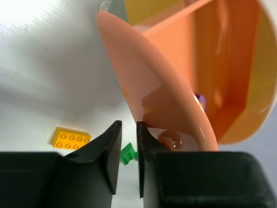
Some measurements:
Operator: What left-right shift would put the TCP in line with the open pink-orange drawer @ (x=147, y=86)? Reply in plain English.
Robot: It comes to 1.3 centimeters to the right.
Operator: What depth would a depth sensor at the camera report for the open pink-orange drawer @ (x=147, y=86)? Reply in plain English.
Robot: It's about 10.8 centimeters away.
